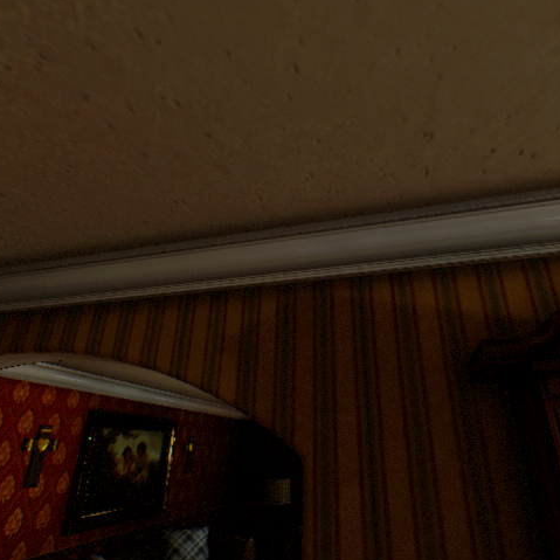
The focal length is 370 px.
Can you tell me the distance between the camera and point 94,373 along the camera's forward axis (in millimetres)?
5065

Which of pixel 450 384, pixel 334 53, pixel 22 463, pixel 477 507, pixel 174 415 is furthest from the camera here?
pixel 174 415

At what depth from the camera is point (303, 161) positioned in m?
1.25

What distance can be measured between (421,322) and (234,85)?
1023 millimetres

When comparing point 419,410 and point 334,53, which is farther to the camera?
point 419,410

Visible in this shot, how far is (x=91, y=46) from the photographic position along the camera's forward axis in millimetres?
924

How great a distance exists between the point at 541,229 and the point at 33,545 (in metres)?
5.60

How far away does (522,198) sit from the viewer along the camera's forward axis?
1.33 meters

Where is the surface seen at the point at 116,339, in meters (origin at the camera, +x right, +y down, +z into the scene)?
(-0.77, 0.28, 1.83)

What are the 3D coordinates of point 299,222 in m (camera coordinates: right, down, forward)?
(0.09, -0.24, 1.59)

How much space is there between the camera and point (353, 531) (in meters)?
1.20

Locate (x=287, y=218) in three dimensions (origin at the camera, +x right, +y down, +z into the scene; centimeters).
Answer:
(3, -26, 156)

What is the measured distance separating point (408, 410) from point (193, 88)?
4.00 ft

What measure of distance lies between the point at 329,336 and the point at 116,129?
1026 mm

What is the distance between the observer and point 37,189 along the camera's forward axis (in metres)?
1.46

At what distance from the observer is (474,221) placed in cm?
140

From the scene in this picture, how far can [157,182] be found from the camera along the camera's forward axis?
1.39 metres

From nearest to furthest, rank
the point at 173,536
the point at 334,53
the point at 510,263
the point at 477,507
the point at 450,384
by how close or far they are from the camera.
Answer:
the point at 334,53, the point at 477,507, the point at 450,384, the point at 510,263, the point at 173,536

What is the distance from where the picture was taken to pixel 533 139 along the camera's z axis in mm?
1106

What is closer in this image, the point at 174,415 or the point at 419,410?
the point at 419,410

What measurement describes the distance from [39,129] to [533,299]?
1731mm

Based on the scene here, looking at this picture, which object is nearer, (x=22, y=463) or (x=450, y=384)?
(x=450, y=384)

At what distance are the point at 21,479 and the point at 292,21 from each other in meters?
5.16
